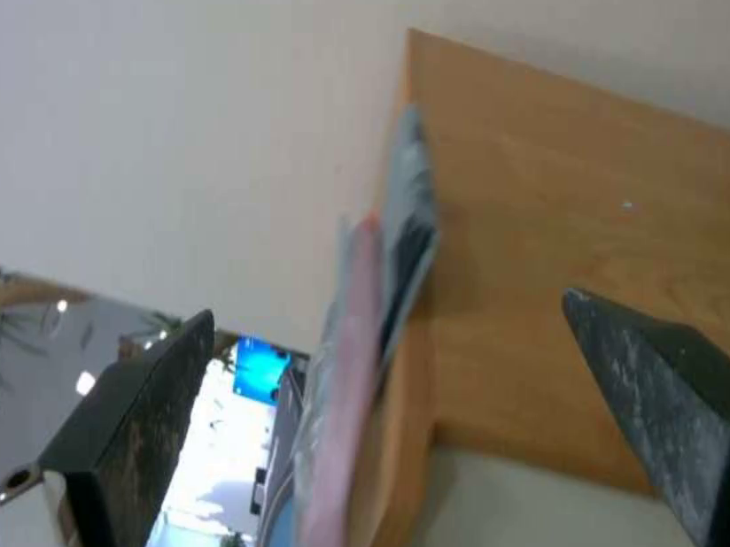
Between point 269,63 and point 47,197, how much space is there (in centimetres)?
34.9

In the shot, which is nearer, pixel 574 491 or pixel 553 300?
pixel 574 491

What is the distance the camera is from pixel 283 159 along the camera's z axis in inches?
20.03

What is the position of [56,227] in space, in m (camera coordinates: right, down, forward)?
(-0.426, -0.047, 0.585)

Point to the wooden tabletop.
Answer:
[569, 240]

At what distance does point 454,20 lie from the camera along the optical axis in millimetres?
420

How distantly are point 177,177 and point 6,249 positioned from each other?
0.992 ft

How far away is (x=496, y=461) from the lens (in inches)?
7.10

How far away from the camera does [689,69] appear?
43.1 centimetres

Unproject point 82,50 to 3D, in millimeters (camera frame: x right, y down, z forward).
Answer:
(-304, -181, 456)

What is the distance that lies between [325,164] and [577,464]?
1.269 feet

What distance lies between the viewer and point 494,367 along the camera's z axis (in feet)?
0.643

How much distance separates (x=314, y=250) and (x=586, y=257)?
14.75 inches

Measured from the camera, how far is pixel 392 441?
0.566ft

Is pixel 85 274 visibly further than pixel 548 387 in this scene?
Yes

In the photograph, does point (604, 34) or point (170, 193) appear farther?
point (170, 193)

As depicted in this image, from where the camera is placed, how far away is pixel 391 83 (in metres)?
0.454

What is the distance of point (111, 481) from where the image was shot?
7.4cm
